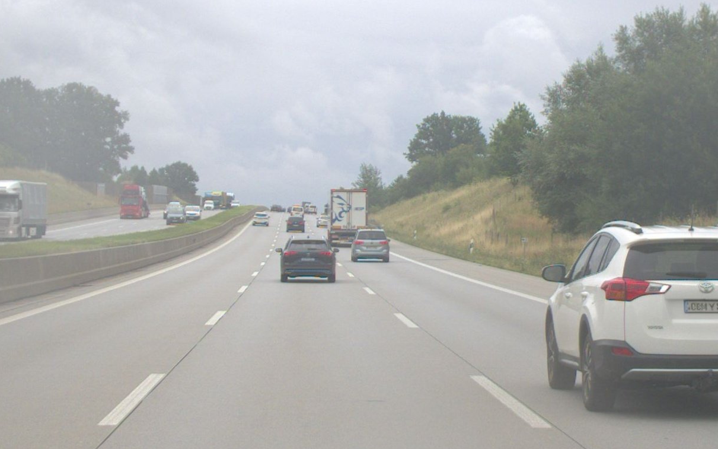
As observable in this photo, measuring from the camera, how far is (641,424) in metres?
16.0

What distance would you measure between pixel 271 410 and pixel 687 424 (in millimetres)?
3654

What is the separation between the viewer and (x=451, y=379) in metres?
21.9

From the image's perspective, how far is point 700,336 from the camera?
15692 millimetres

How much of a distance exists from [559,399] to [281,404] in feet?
8.95

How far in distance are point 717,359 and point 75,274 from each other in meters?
40.2

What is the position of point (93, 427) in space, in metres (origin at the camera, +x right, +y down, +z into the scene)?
(-2.11, 1.60, 16.08)

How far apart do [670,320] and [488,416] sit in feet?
7.58

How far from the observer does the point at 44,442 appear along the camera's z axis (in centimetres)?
1491

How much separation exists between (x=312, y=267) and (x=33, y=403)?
42721 mm

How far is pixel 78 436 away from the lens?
1541 cm

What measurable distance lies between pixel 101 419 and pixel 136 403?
1496 mm

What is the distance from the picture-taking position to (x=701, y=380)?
15.6 meters

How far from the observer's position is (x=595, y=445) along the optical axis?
1504 cm

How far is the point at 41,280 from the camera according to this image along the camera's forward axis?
48082 mm

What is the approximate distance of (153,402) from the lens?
1836 cm

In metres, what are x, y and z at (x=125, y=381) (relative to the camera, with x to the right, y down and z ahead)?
(-2.42, 1.62, 21.03)

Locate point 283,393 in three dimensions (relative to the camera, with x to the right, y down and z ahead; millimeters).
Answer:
(-733, 1614, 19532)
